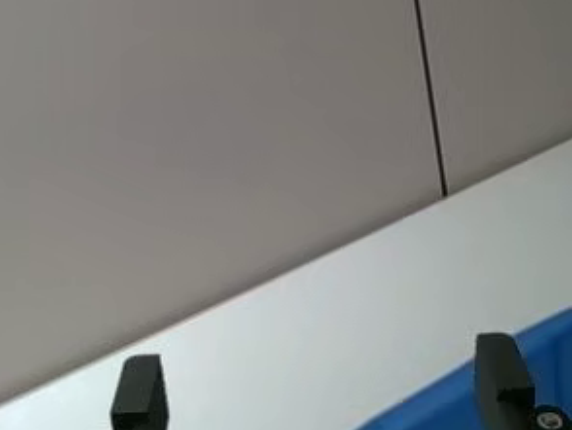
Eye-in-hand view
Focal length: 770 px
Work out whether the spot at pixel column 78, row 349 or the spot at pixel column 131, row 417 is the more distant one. The more distant is the spot at pixel column 78, row 349.
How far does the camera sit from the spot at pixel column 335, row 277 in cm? The depth is 56.4 centimeters.
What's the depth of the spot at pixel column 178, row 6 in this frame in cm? It's 48.1 centimeters away.
